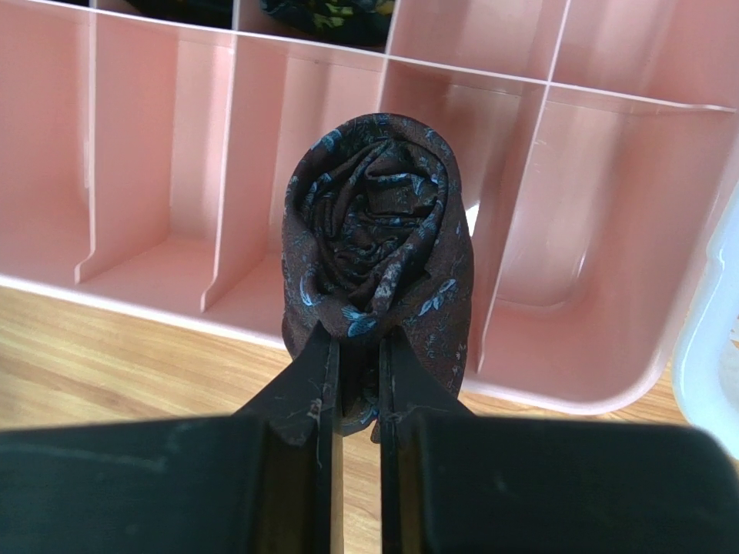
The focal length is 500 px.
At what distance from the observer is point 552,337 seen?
245 millimetres

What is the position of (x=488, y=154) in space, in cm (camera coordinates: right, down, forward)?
(5.9, -6.1, 24.8)

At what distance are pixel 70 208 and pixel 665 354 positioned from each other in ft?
0.977

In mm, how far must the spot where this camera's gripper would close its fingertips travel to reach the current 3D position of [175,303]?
110

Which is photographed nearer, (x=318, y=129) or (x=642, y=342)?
(x=642, y=342)

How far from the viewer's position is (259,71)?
0.723ft

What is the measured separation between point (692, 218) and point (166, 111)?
0.248m

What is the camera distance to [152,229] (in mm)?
268

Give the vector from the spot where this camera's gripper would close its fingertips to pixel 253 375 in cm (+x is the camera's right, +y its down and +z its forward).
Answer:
(-7.1, 4.5, 16.1)

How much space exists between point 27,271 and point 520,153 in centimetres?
23.1

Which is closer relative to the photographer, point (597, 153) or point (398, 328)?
point (398, 328)

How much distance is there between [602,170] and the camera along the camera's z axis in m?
0.245

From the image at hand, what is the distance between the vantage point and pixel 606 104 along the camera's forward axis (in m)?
0.218

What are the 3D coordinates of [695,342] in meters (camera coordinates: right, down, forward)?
(0.104, 0.021, 0.158)

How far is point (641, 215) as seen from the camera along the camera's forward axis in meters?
0.217

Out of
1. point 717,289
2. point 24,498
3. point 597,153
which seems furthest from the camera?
point 597,153

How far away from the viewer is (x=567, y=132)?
0.794 feet

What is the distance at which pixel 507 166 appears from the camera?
0.242m

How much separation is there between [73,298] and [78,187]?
0.098 m

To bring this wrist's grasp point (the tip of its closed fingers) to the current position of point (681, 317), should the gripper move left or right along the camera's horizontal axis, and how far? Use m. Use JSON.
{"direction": "right", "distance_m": 0.108}

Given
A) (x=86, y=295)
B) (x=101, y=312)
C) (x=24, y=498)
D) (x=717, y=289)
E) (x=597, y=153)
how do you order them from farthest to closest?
(x=101, y=312) > (x=597, y=153) > (x=86, y=295) > (x=717, y=289) > (x=24, y=498)

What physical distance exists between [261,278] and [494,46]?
0.160 meters

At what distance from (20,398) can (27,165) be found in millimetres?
185

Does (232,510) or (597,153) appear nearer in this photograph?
(232,510)

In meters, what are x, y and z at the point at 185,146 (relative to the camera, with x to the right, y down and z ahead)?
(-0.102, -0.072, 0.272)

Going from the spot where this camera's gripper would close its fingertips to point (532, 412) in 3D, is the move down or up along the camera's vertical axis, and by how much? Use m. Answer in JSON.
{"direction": "down", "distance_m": 0.058}

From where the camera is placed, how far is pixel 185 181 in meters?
0.277
